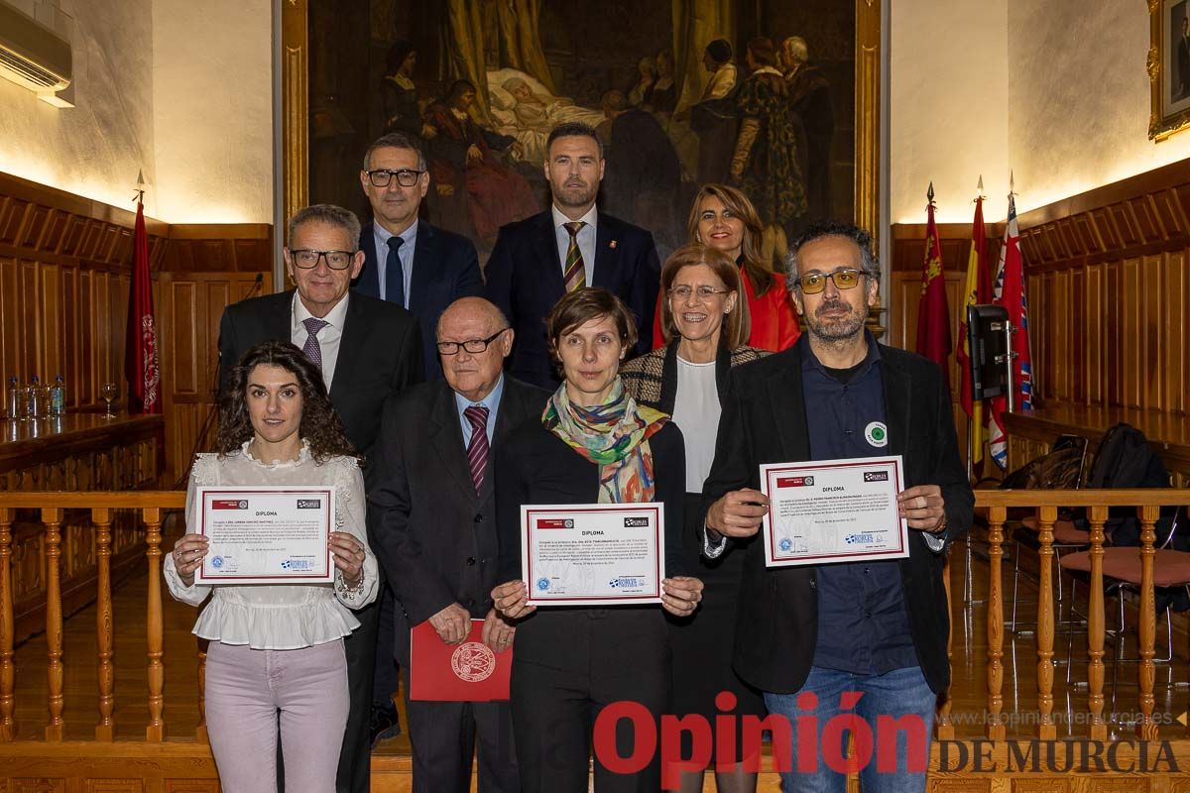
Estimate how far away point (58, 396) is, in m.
8.03
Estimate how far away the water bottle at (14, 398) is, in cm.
746.9
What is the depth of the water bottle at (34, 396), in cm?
775.4
